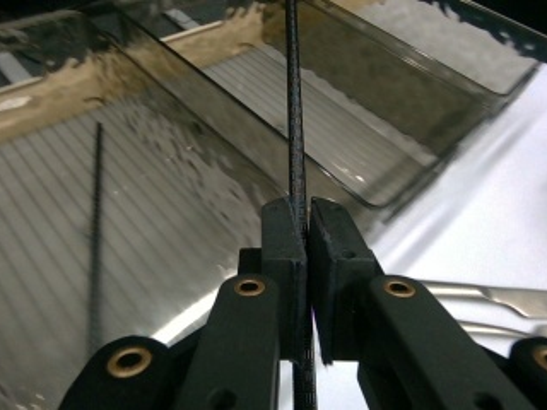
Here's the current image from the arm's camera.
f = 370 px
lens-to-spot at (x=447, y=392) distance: 0.048 m.
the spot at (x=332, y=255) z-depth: 0.077 m.
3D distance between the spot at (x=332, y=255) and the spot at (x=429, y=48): 0.452 m.
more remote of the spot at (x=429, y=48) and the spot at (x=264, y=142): The spot at (x=429, y=48).
